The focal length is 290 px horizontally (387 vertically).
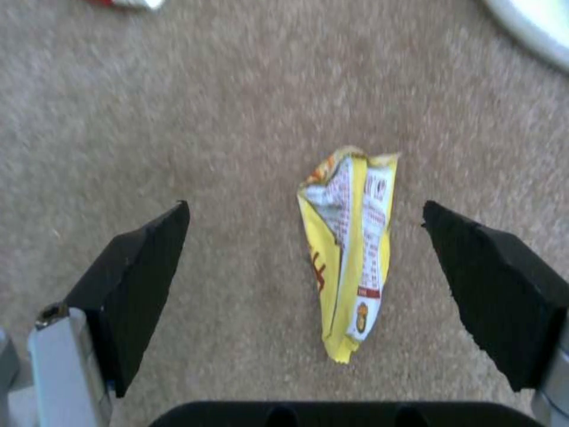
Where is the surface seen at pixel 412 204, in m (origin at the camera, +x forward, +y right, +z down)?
(0.198, 0.089, -0.004)

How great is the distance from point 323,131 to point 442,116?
8.4 centimetres

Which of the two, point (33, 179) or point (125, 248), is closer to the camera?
point (125, 248)

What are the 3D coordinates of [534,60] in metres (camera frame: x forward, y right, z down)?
(0.207, 0.182, -0.083)

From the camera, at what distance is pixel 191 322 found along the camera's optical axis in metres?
0.19

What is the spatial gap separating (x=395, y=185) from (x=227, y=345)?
0.454 feet

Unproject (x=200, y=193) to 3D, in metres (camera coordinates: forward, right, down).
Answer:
(0.200, -0.058, -0.010)

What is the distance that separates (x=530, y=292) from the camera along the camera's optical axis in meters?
0.07

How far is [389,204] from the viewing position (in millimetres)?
190

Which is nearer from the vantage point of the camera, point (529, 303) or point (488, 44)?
point (529, 303)

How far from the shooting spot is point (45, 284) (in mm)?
182

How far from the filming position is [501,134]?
0.648ft

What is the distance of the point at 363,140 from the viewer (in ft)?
0.66

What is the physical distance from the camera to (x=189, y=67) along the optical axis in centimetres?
21.1

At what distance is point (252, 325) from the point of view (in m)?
0.19

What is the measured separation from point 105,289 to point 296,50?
18.2 centimetres

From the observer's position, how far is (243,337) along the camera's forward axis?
7.38 inches

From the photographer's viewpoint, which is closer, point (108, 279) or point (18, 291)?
point (108, 279)

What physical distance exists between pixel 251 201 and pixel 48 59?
0.577 ft

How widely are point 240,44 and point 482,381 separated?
23.8 cm

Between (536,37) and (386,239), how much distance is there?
16.1 centimetres
